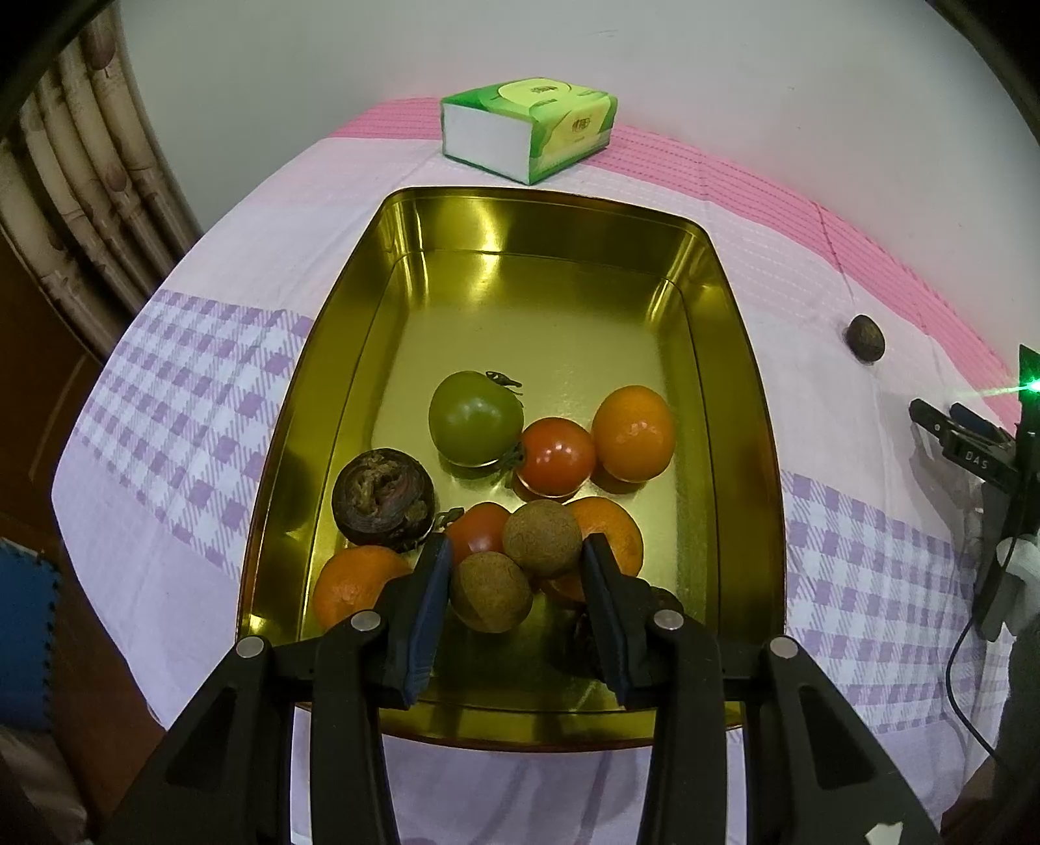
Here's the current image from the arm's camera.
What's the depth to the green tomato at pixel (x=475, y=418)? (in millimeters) The depth of the green tomato at pixel (x=475, y=418) is 145mm.
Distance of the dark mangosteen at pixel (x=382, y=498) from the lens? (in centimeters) Along the camera's viewing axis, the dark mangosteen at pixel (x=382, y=498) is 13.6cm out.
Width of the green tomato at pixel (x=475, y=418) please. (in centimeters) The physical width of the green tomato at pixel (x=475, y=418) comes out to 3.6cm.
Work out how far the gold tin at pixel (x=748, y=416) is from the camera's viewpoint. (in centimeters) Seen from the camera, the gold tin at pixel (x=748, y=416) lies at a depth of 14.3cm.
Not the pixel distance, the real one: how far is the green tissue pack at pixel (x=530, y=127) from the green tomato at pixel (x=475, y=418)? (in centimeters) In the real scene, the green tissue pack at pixel (x=530, y=127) and the green tomato at pixel (x=475, y=418) are separated by 22.8cm, point to point.
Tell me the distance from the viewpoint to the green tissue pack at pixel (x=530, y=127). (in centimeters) The distance between the lens and the green tissue pack at pixel (x=530, y=127) is 21.9cm.
